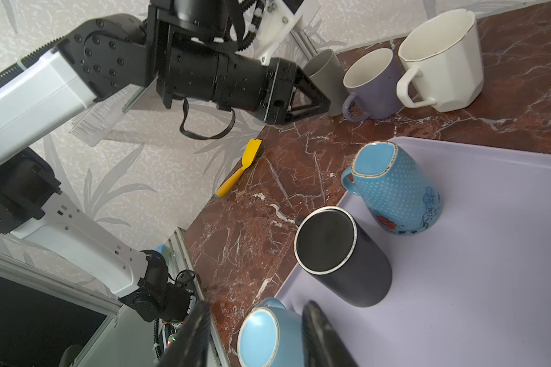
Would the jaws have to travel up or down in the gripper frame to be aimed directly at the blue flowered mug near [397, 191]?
down
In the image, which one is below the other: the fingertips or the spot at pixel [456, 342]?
the spot at pixel [456, 342]
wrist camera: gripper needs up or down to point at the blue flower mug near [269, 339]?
down
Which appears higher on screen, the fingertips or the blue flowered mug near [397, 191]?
the blue flowered mug near [397, 191]
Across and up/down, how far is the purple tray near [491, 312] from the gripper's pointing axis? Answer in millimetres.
right 225, then down 123
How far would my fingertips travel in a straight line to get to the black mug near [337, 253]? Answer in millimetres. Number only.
192
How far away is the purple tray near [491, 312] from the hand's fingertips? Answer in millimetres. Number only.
269
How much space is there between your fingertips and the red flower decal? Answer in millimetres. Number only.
280
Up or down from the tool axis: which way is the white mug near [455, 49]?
up
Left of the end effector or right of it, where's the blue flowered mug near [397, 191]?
right
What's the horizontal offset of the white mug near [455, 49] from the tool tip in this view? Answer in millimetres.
right 255
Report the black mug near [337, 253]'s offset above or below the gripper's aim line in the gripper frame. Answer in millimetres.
down 102
